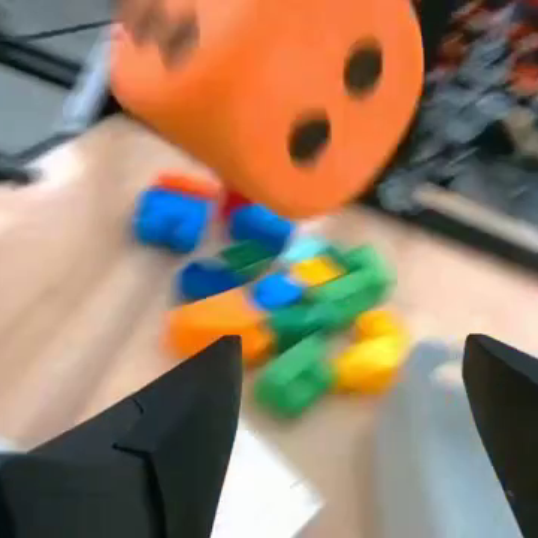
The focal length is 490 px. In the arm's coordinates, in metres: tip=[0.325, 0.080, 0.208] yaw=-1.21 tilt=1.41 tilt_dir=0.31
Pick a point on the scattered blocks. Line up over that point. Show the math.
Scattered blocks: pixel (287, 313)
Where the gripper would land: below the picture
Offset right in the picture ≈ 0.028 m
Offset up in the picture ≈ 0.238 m
Picture right, in the arm's axes = (cos(yaw), sin(yaw)) = (cos(-1.21), sin(-1.21)) = (0.353, -0.936)
Picture up, in the arm's axes = (-sin(yaw), cos(yaw)) = (0.936, 0.353)
Move = offset right × picture right + offset up × picture up = 0.028 × (0.353, -0.936) + 0.238 × (0.936, 0.353) = (0.233, 0.058) m
New position = tip + move = (0.325, 0.080) + (0.233, 0.058) = (0.558, 0.138) m
Distance to move = √(0.233² + 0.058²) = 0.240 m
Already lined up (within 0.02 m)? 0.240 ≥ 0.02, so no
